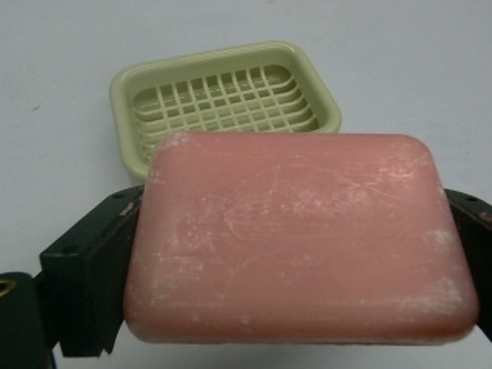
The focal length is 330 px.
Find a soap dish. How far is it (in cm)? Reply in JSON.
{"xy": [242, 88], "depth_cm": 21.8}
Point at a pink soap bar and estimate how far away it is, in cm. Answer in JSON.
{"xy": [297, 249], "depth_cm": 6.7}
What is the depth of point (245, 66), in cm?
21.6
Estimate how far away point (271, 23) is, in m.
0.28
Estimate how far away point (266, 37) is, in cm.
26.9
